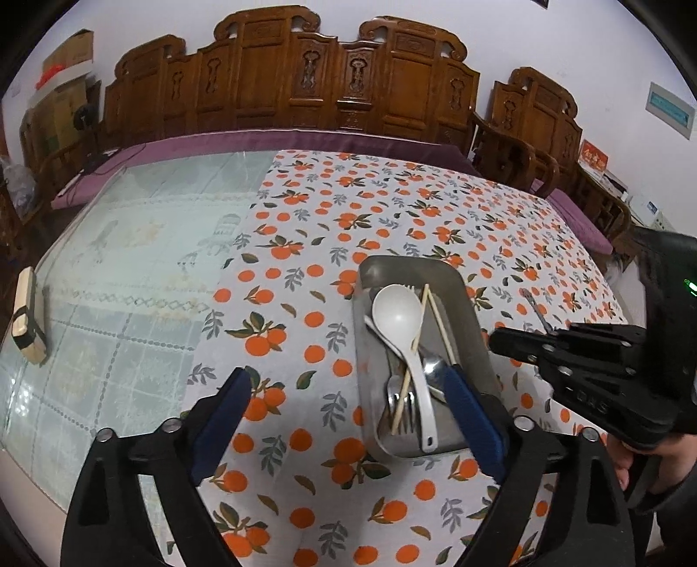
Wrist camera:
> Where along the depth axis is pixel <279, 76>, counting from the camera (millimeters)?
898 millimeters.
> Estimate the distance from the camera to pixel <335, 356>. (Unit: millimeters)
270 millimeters.
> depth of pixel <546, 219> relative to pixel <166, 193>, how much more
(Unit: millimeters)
132 millimeters.
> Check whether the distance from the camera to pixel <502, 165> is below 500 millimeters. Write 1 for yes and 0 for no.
0
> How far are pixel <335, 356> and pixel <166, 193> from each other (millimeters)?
498 millimeters.
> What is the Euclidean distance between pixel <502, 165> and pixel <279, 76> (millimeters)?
1047 millimeters.
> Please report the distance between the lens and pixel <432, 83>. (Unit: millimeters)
927 millimeters.
